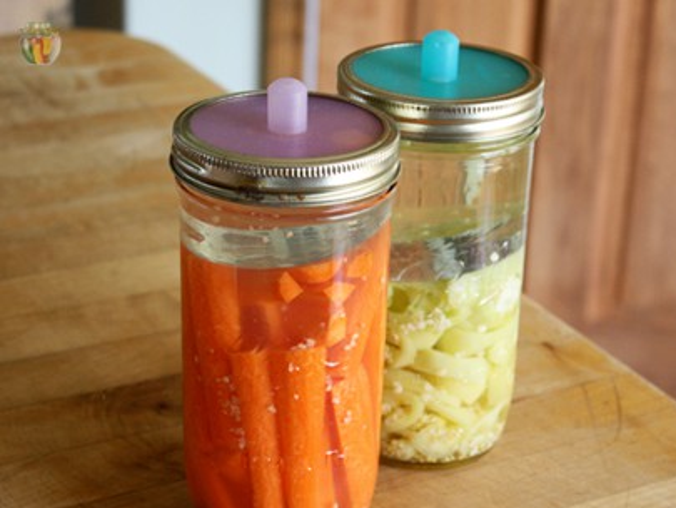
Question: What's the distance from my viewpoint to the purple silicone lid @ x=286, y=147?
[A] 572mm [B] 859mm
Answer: [B] 859mm

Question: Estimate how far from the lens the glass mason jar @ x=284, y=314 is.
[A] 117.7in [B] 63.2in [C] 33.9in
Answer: [C] 33.9in

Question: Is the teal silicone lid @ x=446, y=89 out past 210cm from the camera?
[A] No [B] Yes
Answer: [A] No

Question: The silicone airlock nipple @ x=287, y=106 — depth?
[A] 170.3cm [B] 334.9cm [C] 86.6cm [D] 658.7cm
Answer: [C] 86.6cm

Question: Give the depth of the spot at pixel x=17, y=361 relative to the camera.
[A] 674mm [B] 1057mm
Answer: [B] 1057mm

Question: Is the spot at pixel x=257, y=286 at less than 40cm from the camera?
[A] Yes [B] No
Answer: [B] No

